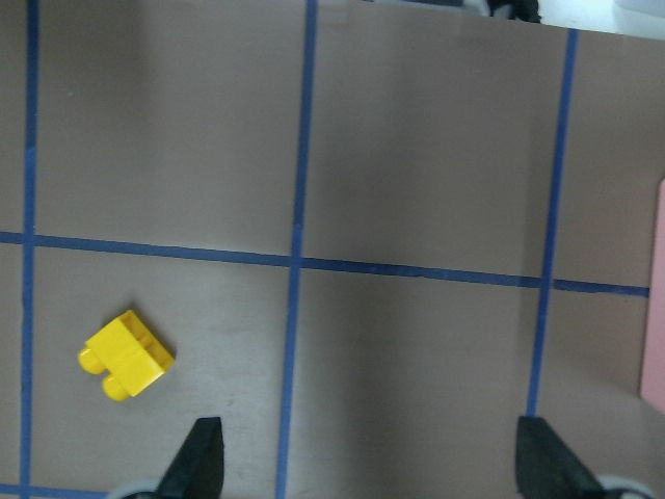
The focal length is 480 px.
I'd like the distance from the camera to the yellow brick near [124, 357]. Write numbers in words.
forty-two centimetres
Could you tell me the width of the yellow brick near [124, 357]? Write numbers in words.
six centimetres
